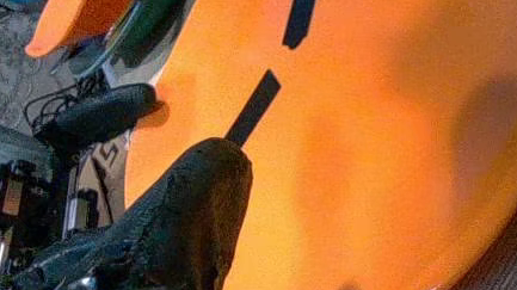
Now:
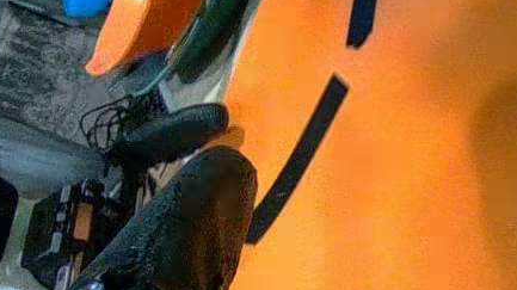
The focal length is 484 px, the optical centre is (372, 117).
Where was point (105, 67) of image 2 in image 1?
[45, 48]
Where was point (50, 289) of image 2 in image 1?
out of view
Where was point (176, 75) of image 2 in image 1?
[120, 60]
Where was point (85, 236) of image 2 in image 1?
[15, 212]
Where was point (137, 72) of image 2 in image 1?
[80, 55]
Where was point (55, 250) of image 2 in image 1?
out of view
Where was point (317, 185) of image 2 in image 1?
hidden
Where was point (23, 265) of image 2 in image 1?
out of view
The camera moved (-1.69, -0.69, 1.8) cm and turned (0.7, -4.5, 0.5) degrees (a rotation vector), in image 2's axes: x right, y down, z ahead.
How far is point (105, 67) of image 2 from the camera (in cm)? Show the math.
Match in image 1: (45, 48)
Lens distortion: small
With the camera's turn undone = (45, 48) rotated by (-0.7, 4.5, -0.5) degrees = (98, 60)
Parallax in x = 98 - 105 = -7 px, too small to triangulate
Estimated depth ≈ 33.7 cm
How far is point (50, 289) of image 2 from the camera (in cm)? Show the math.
Match in image 1: out of view, so can't triangulate
Estimated depth ≈ 24.6 cm
